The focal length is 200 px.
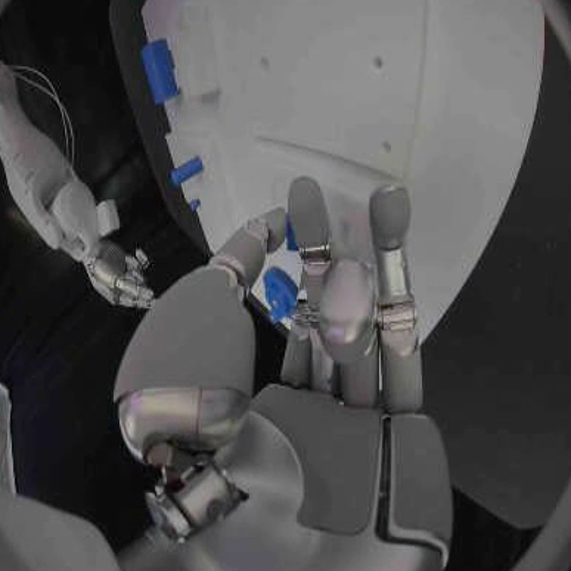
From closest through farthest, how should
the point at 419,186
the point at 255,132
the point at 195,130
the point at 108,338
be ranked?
1. the point at 419,186
2. the point at 255,132
3. the point at 195,130
4. the point at 108,338

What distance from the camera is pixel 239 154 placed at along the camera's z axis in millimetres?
158

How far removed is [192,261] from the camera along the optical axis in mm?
957

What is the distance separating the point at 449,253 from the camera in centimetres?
9.0

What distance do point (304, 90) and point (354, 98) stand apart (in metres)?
0.029

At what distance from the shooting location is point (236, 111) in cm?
13.0

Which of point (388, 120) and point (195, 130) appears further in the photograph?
point (195, 130)

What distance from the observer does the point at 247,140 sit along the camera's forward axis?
0.142 m

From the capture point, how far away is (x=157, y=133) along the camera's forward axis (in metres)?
0.303

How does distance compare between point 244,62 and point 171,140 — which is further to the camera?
point 171,140

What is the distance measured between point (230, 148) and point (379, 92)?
0.136 m

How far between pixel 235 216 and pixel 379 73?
19.8 cm

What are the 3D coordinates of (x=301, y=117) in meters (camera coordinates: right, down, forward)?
(0.010, -0.076, 0.097)

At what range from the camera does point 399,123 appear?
0.068 meters

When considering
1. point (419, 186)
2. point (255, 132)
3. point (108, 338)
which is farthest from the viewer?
point (108, 338)

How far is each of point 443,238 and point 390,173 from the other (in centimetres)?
4.3

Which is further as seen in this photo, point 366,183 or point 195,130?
point 195,130

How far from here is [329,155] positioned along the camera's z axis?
0.103 metres

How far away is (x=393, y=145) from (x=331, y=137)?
0.109 feet

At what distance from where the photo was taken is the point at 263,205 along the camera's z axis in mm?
174

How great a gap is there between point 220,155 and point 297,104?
11.4 centimetres

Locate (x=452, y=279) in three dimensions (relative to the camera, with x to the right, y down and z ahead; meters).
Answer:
(0.100, -0.002, 0.096)

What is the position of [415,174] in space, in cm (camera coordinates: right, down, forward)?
(6.6, -4.4, 8.3)
